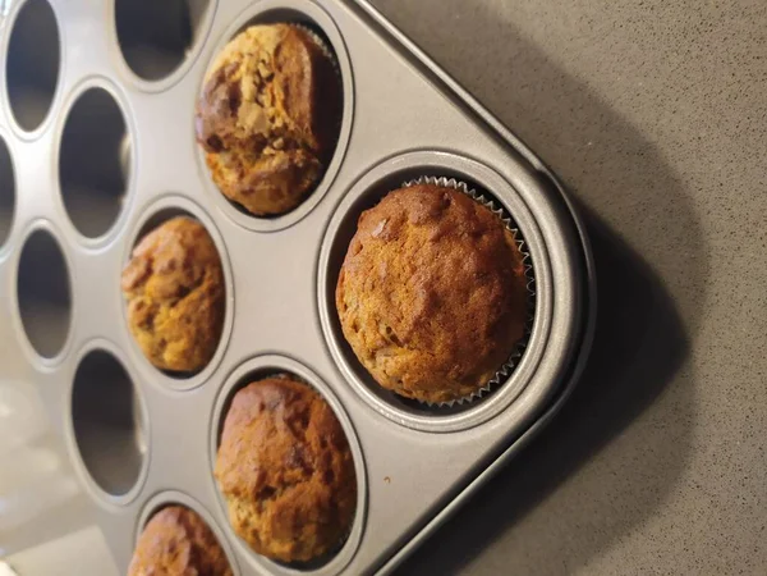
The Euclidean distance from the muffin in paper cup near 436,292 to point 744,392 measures 80 mm.
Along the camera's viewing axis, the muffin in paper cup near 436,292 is 255 mm out.
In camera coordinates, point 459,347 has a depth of 255 mm.
